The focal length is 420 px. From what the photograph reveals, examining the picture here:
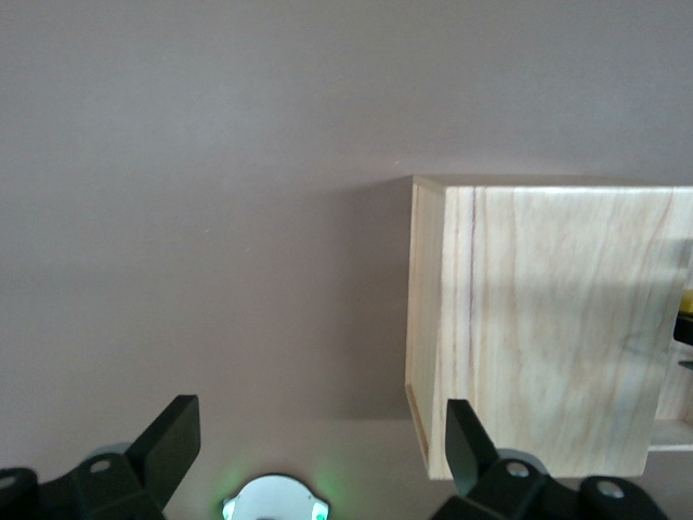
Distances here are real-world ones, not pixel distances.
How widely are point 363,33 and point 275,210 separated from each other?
0.273 metres

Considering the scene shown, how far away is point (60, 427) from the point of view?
721 mm

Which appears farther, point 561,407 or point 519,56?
point 519,56

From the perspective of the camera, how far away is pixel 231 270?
0.649 m

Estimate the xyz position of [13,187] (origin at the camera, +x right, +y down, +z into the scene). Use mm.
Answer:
(-497, -113, 615)

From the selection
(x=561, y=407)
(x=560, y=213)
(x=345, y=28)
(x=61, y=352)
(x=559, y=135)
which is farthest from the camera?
(x=61, y=352)

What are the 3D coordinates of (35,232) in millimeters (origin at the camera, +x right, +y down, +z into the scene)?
(-479, -49, 633)

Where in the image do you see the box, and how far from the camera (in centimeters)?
[543,326], 45.0 centimeters

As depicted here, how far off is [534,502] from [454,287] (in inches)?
13.72

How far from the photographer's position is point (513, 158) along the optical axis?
1.993 ft

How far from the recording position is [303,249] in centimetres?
64.1

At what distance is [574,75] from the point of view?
1.901 ft

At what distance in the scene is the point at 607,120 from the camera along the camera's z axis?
595mm

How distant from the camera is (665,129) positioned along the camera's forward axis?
59.9cm

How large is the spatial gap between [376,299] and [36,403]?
0.606 m

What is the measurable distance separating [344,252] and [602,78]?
438 mm

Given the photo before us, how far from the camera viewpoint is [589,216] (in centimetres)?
41.9

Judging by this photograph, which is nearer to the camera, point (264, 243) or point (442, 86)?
point (442, 86)
